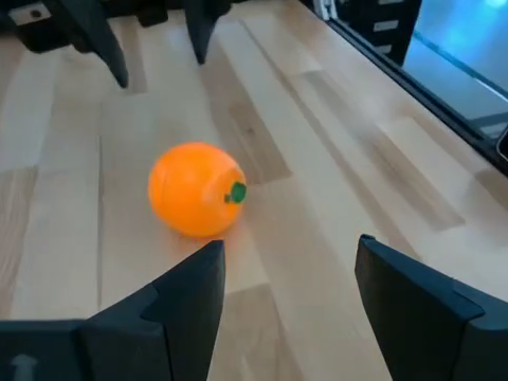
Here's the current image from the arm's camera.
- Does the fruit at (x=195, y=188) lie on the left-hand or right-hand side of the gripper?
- Confirmed: left.
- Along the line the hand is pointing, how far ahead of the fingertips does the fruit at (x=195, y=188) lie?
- Roughly 78 mm ahead of the tips.
